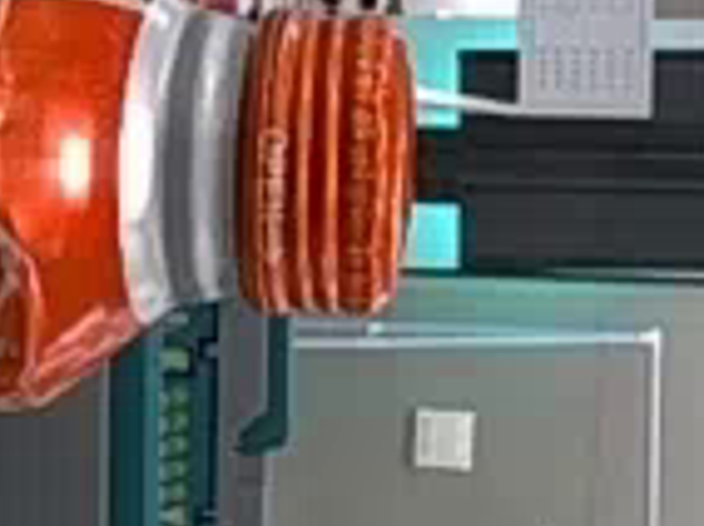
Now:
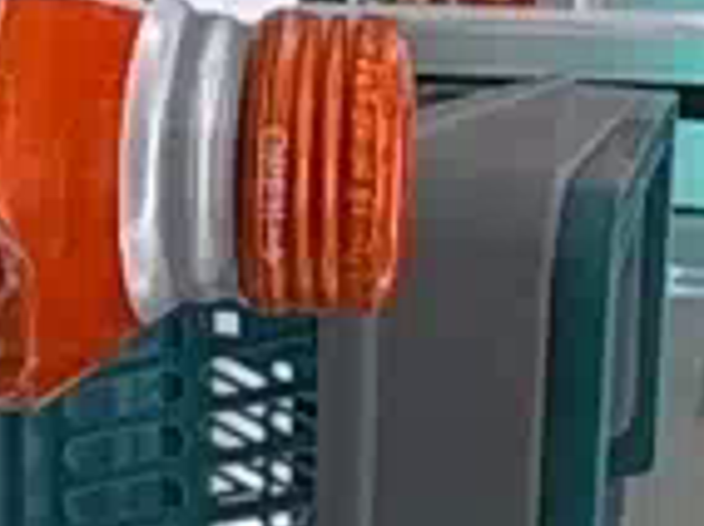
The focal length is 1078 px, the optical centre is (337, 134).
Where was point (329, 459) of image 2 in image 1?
out of view
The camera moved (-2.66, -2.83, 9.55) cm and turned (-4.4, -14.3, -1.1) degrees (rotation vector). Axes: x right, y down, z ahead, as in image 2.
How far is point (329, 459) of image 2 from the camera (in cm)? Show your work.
In image 1: out of view, so can't triangulate
Depth ≈ 22.1 cm
